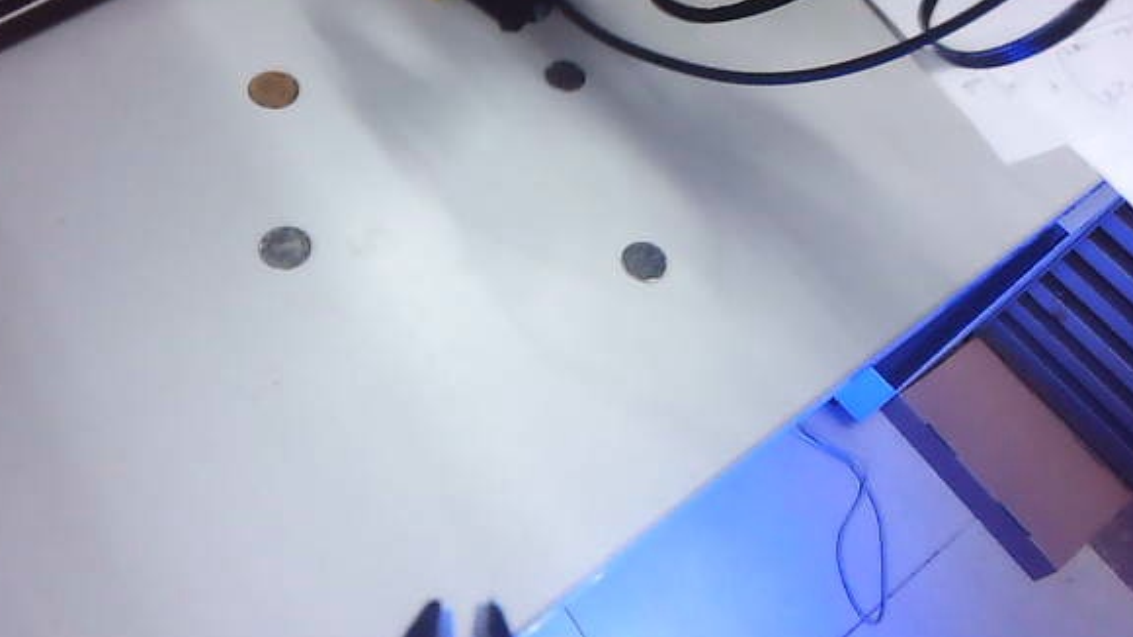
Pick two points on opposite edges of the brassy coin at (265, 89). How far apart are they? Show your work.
Real span ≈ 2.1 cm
Endpoints: (247, 89), (299, 89)
Apparent span = 299 - 247 = 52 px
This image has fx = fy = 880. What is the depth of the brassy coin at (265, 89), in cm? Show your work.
Depth = focal length · real span / apparent span = 880 · 2.1 / 52 = 35.5 cm
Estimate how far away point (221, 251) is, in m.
0.332
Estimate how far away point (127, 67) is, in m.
0.372
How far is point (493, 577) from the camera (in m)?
0.283
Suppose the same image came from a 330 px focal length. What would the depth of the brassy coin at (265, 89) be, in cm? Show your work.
Depth = focal length · real span / apparent span = 330 · 2.1 / 52 = 13.3 cm
